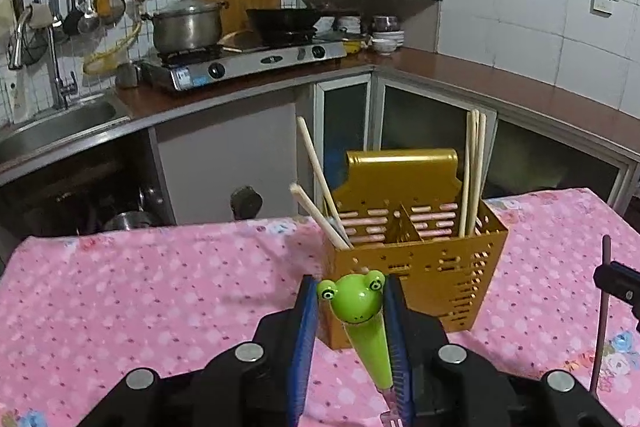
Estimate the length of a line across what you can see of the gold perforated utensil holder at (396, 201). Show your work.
Real span ≈ 16.1 cm
Opposite edges: (333, 195), (497, 260)
Apparent span = √((497 - 333)² + (260 - 195)²) = 176 px
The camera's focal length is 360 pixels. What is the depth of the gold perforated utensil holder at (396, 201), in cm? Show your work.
Distance from the camera = focal length × real span / apparent span = 360 × 16.1 / 176 = 32.9 cm
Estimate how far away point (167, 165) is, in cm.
98.8
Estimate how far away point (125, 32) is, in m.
1.111
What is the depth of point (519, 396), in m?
0.067
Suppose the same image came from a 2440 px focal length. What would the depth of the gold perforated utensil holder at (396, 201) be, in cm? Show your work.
Distance from the camera = focal length × real span / apparent span = 2440 × 16.1 / 176 = 223.2 cm
